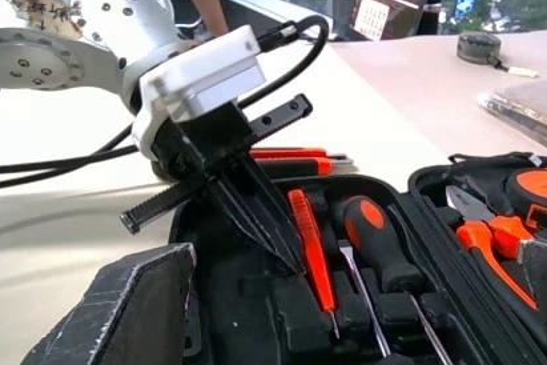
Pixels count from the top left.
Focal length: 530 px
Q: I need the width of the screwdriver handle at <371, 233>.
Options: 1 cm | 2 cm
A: 2 cm
